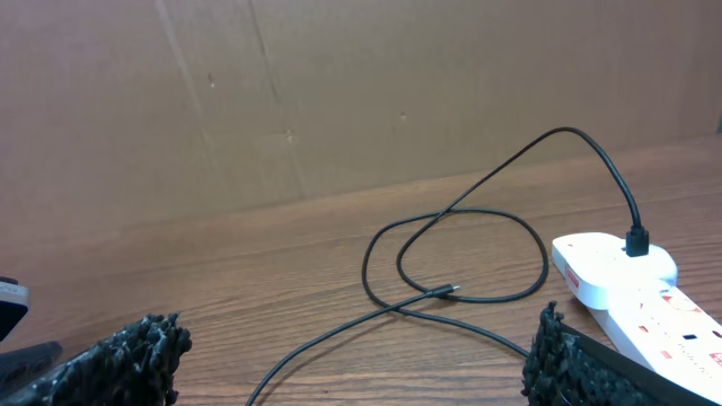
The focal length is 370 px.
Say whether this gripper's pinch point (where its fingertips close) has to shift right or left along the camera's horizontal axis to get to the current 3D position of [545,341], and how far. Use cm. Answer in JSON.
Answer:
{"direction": "right", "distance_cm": 4.6}

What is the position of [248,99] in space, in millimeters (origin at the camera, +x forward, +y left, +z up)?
(596, 177, 166)

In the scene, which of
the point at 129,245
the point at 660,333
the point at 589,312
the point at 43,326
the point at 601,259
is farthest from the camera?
the point at 129,245

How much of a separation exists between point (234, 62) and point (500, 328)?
1.720 ft

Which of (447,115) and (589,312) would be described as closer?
(589,312)

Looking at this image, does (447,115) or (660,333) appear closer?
(660,333)

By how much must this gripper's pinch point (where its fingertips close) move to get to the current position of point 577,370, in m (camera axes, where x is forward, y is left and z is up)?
(-0.018, -0.047, -0.001)

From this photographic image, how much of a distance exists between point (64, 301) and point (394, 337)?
48.0 centimetres

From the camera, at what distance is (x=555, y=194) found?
0.498 meters

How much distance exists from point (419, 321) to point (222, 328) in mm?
209

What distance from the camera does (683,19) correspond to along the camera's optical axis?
1.646 feet

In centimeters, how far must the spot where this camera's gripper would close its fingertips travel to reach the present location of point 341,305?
29.9

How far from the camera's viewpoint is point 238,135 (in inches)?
24.52

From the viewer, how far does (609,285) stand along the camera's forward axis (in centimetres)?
27.0

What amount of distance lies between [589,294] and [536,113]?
14.65 inches

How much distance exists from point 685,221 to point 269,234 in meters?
0.522

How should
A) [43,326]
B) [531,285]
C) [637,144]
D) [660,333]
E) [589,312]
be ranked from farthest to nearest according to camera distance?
[637,144], [43,326], [531,285], [589,312], [660,333]

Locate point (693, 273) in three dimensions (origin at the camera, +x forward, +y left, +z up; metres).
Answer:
(0.324, -0.300, -0.064)

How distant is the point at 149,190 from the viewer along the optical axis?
0.681 m

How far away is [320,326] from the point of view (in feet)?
1.189

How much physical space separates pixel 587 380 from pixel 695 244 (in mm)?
403

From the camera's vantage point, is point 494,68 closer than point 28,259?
Yes

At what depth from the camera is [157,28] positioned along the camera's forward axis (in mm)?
558

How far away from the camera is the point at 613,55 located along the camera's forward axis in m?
0.527

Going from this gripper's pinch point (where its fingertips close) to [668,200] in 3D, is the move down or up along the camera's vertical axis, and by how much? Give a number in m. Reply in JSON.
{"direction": "up", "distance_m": 0.036}

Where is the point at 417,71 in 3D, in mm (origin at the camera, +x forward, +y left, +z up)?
(557, -92, 198)

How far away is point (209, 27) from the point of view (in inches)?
21.77
